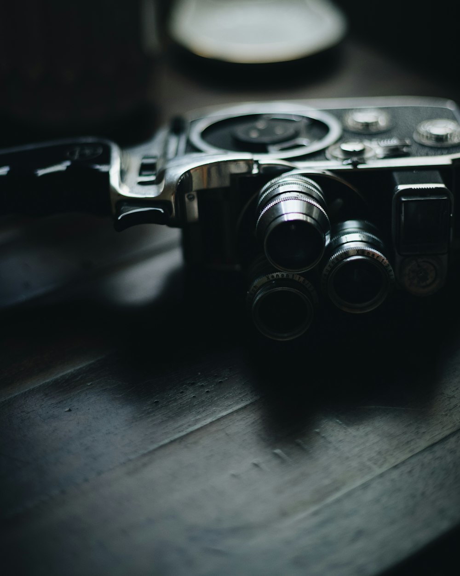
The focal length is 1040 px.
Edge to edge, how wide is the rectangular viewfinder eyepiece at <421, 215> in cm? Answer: 2.1
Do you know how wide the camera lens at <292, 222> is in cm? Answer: 2.6
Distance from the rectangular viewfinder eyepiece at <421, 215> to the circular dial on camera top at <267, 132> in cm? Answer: 7.8
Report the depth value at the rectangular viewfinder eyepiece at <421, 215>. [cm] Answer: 37.8
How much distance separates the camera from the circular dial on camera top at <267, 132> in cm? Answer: 41.9
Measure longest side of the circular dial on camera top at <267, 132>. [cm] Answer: 6.1
